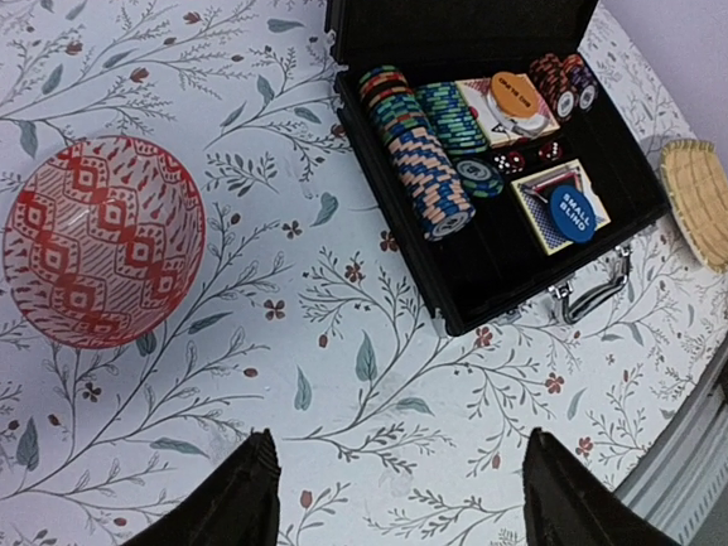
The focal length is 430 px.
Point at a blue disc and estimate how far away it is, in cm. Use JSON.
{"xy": [570, 208], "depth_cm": 32.1}
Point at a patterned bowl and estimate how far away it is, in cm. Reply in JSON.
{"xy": [105, 237], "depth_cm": 22.2}
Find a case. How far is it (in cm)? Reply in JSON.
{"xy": [444, 10], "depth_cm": 31.0}
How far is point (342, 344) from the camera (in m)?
0.264
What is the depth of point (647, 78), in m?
0.541
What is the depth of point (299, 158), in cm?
29.8
